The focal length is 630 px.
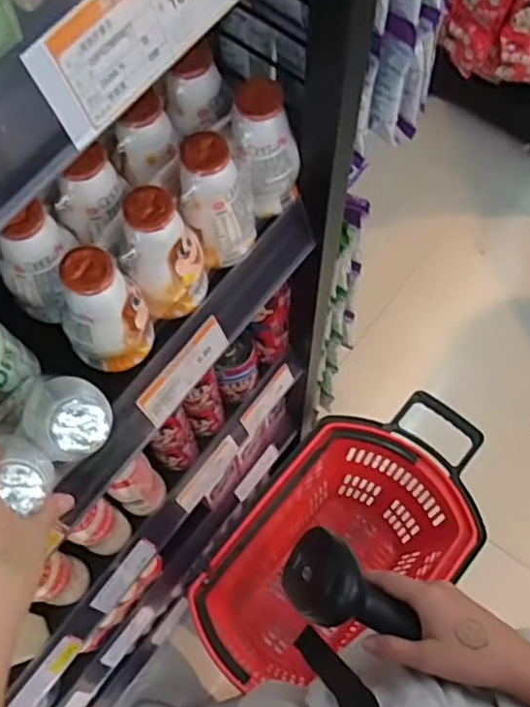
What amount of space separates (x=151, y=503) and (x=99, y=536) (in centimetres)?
7.5

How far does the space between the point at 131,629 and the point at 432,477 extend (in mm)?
540

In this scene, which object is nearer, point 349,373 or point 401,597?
point 401,597

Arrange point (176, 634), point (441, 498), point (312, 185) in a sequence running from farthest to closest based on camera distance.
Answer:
point (176, 634) > point (441, 498) > point (312, 185)

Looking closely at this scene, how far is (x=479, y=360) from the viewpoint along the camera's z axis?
1.630 meters

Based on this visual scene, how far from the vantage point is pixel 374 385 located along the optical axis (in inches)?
69.75

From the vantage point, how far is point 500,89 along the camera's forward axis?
1681mm

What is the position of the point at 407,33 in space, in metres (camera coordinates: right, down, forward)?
(0.101, -0.220, 0.476)

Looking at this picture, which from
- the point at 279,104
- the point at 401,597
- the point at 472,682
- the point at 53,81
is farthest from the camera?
the point at 279,104

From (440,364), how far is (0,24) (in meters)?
1.562

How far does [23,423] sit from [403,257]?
140.7 cm

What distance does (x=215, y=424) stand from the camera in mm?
737

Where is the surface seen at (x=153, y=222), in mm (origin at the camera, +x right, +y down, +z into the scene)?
(-72, -83, 432)

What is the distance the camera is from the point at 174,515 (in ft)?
2.391

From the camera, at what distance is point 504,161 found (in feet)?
5.784

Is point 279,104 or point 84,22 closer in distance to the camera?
point 84,22

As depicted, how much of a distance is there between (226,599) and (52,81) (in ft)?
3.239

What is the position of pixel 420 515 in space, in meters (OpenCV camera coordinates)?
(0.289, 0.304, 1.123)

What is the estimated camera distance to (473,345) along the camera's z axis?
1633 millimetres

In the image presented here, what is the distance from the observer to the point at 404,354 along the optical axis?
1.725m

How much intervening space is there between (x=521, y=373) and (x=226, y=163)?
1.316 meters

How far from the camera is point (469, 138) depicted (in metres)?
1.717

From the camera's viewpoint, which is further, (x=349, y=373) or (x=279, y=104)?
(x=349, y=373)
